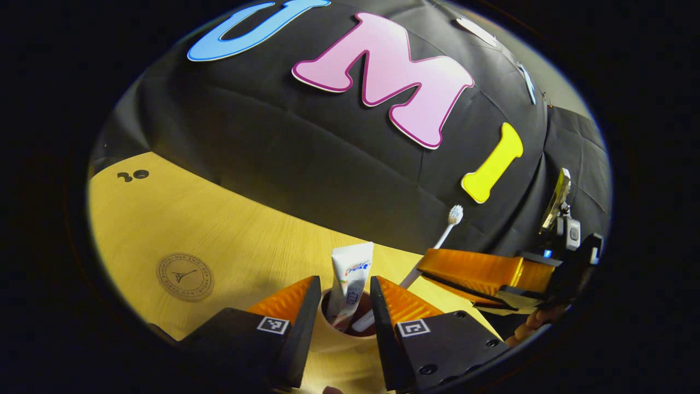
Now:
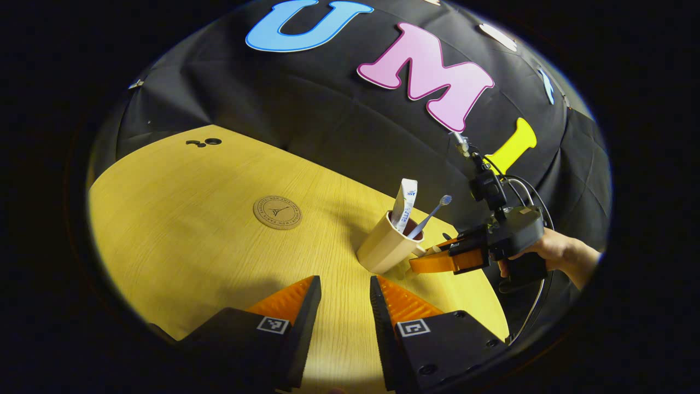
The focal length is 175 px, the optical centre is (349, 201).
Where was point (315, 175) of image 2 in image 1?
[246, 217]
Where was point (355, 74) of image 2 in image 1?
[290, 76]
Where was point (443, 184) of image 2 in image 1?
[417, 217]
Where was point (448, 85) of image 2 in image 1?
[418, 84]
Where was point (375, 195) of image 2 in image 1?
[329, 236]
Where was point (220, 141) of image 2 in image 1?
[147, 173]
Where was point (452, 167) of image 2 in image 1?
[426, 194]
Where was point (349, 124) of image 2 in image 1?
[284, 147]
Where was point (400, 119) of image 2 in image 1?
[352, 135]
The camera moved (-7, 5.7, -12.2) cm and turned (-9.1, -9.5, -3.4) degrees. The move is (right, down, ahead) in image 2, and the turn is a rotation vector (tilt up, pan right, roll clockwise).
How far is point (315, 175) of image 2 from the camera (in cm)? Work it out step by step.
In image 1: (246, 217)
Lens distortion: too large to triangulate
Depth ≈ 48.8 cm
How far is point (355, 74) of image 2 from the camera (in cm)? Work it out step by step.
In image 1: (290, 76)
Lens distortion: too large to triangulate
Depth ≈ 33.0 cm
